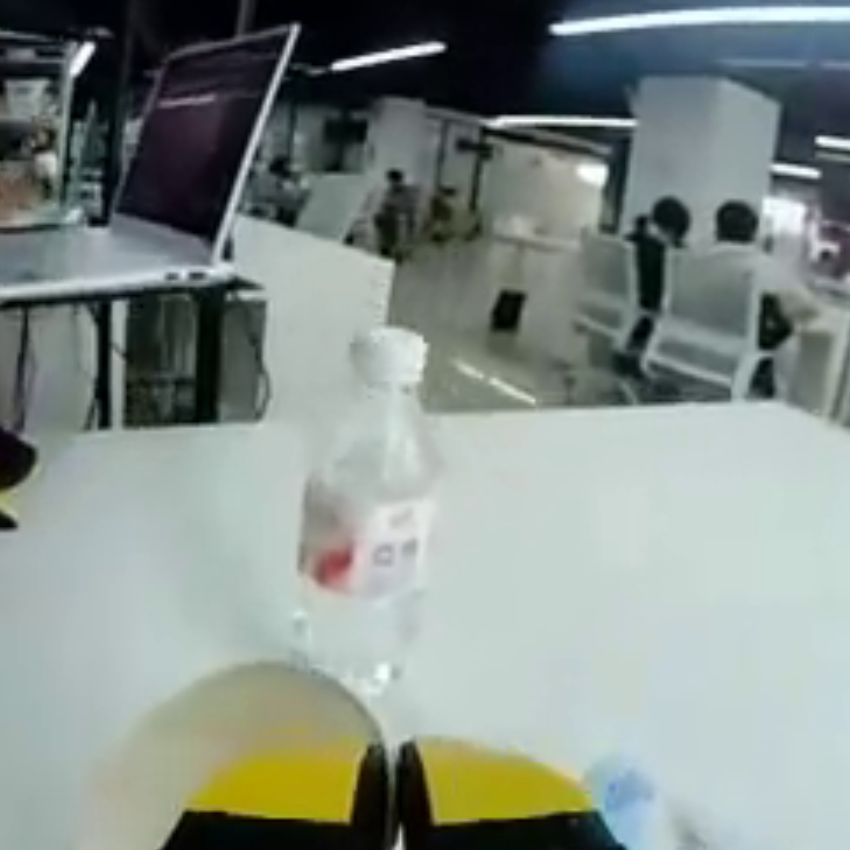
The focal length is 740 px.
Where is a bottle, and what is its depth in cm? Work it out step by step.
Location: (369, 494)
Endpoints: (307, 504), (432, 520)
Apparent size = √((432 - 307)² + (520 - 504)²) = 126 px
Actual size ≈ 5.5 cm
Depth = focal length × actual size / apparent size = 740 × 5.5 / 126 = 32.3 cm
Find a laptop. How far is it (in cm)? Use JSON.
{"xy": [208, 117], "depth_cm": 73.8}
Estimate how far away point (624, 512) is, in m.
0.61
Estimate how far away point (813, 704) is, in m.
0.36
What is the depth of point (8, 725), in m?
0.29
